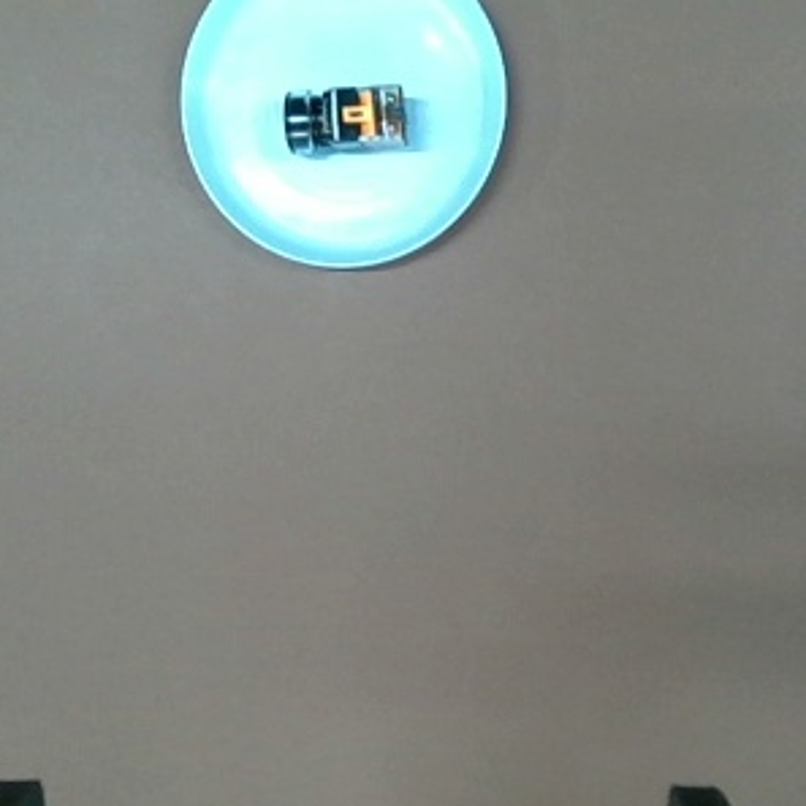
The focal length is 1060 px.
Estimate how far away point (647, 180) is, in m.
0.602
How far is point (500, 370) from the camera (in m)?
0.622
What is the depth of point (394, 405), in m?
0.629
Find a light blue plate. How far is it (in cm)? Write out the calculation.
Position in the image: (327, 12)
Endpoints: (183, 99), (506, 99)
Apparent size = 506 - 183 = 323 px
True size ~ 18.3 cm
Distance from the camera = focal length * true size / apparent size = 1060 * 18.3 / 323 = 60.1 cm
